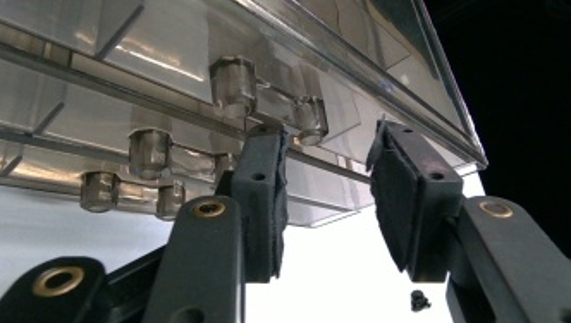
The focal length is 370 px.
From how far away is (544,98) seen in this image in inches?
40.87

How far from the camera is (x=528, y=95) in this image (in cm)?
106.6

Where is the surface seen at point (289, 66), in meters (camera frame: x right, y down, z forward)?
(0.001, -0.022, 0.084)

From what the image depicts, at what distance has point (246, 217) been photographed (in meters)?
0.075

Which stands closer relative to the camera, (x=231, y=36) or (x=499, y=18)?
(x=231, y=36)

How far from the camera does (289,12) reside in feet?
0.248

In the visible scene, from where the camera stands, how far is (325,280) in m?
0.215

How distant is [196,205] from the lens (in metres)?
0.072

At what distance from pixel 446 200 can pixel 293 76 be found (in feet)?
0.146

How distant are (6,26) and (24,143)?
1.62 inches

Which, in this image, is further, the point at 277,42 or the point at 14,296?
the point at 277,42

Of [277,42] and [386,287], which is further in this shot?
[386,287]

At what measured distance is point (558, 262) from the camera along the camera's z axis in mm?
57

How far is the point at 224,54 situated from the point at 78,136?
0.049 metres

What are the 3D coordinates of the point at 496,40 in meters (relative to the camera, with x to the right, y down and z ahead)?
(0.695, -0.400, 1.179)

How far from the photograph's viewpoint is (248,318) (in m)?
0.167

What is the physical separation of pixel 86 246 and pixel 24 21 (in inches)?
3.32

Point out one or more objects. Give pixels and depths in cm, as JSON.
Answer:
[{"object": "screw", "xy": [422, 299], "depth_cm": 27.7}]
